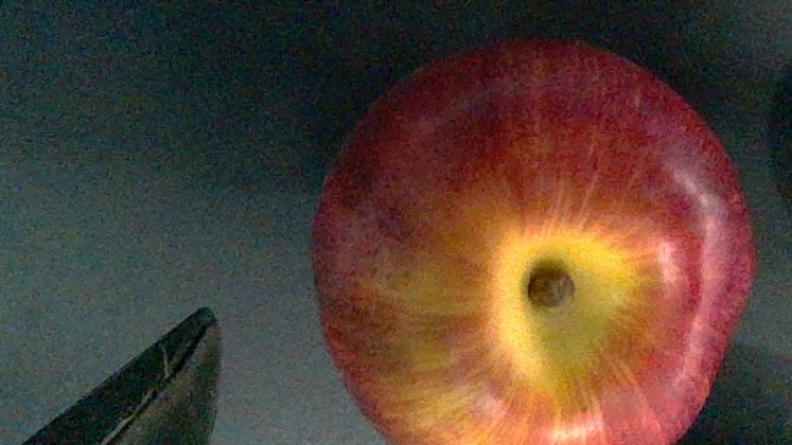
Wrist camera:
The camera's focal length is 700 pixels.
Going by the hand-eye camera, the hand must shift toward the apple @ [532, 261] up.
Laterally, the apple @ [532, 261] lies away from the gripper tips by 0.4 centimetres right.
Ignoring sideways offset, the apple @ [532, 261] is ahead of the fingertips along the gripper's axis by 0.5 centimetres.
